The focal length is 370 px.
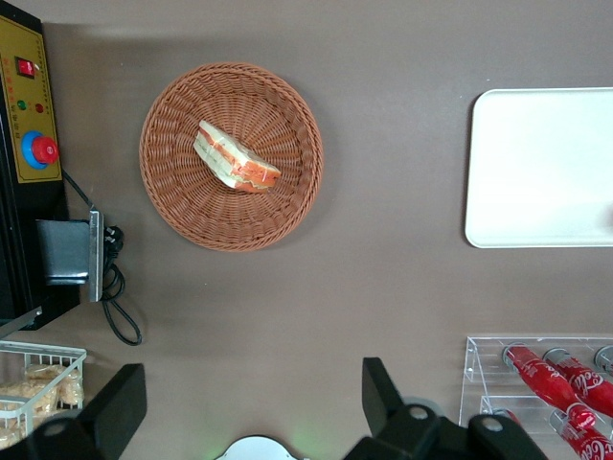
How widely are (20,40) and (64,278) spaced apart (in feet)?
1.19

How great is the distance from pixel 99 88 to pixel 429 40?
55.2 cm

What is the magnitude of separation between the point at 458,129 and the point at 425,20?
181 millimetres

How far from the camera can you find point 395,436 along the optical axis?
0.09 meters

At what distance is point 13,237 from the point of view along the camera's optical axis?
532 mm

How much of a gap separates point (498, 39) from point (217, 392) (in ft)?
2.62

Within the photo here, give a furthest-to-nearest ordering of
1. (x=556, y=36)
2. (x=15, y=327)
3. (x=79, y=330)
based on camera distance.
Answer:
1. (x=79, y=330)
2. (x=556, y=36)
3. (x=15, y=327)

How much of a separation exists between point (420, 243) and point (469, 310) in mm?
159

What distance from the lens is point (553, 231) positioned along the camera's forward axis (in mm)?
651

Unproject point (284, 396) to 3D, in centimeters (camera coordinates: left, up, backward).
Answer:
(4.7, -31.6, -72.5)

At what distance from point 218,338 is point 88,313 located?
0.824 feet

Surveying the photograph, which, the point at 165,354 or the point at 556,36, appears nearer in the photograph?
the point at 556,36

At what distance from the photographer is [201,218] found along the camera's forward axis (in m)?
0.63

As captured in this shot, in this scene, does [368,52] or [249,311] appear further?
[249,311]

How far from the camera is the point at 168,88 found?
1.834 feet

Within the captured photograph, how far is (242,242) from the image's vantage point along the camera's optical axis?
0.61 metres

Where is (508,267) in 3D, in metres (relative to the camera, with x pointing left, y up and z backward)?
(-0.358, -0.059, -0.666)

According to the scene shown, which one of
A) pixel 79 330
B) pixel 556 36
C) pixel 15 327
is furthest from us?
pixel 79 330

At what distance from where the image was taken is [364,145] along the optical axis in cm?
63.0

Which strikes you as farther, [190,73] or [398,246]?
[398,246]

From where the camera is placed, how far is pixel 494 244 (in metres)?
0.66

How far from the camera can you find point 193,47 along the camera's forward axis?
0.60m

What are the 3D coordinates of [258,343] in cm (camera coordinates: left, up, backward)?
(9.7, -20.6, -70.4)
